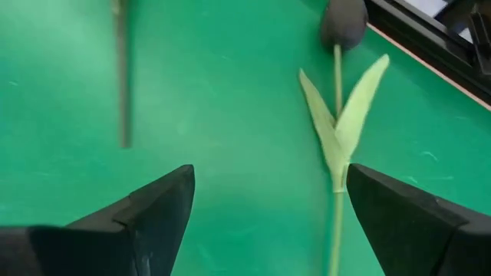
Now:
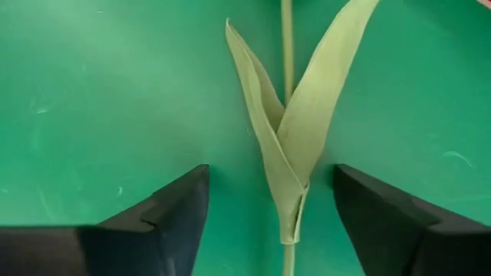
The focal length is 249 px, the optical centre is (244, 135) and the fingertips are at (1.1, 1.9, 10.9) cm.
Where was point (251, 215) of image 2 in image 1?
[313, 181]
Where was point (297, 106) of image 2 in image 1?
[344, 120]
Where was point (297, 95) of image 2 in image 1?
[344, 113]
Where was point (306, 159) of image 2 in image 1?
[349, 144]
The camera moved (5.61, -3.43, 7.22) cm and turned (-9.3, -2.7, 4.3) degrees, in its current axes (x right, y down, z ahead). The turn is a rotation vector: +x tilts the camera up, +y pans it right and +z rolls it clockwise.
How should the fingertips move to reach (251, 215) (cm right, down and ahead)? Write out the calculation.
In image 1: (313, 181)
Lens distortion: small
With the camera's turn undone = (313, 181) rotated by (9.3, 2.7, -4.3) degrees = (326, 135)
Disparity in y = 135 - 215 = -80 px
Pixels from centre = 135 - 135 = 0 px
Depth = (focal length * move down - pixels from centre * move ahead) / disparity = (249 * (-3.43) - 0 * 7.22) / (-80) = (-854.07 - 0) / (-80) = -854.07 / (-80) = 10.7 cm
Right of the camera = (x - centre x) * depth / focal length = (251 - 244) * 10.7 / 249 = 0.3 cm
Down from the camera = (y - centre y) * depth / focal length = (215 - 135) * 10.7 / 249 = 3.4 cm
From the fingertips = (right, down, depth) - fingertips = (0.3, 3.4, 10.7) - (1.1, 1.9, 10.9) = (-0.8, 1.5, -0.2) cm
If I closed now, would that point be between the fingertips? maybe
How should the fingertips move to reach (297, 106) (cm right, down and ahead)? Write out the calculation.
In image 1: (344, 120)
Lens distortion: small
With the camera's turn undone = (344, 120) rotated by (9.3, 2.7, -4.3) degrees = (358, 70)
Disparity in x = 358 - 297 = 61 px
Pixels from centre = 358 - 244 = 114 px
Depth = (focal length * move right - pixels from centre * move ahead) / disparity = (249 * 5.61 - 114 * 7.22) / 61 = (1396.89 - 823.08) / 61 = 573.81 / 61 = 9.4 cm
Right of the camera = (x - centre x) * depth / focal length = (297 - 244) * 9.4 / 249 = 2.0 cm
Down from the camera = (y - centre y) * depth / focal length = (106 - 135) * 9.4 / 249 = -1.1 cm
From the fingertips = (right, down, depth) - fingertips = (2.0, -1.1, 9.4) - (1.1, 1.9, 10.9) = (0.9, -3.0, -1.5) cm
If I closed now, would that point be between the fingertips? no
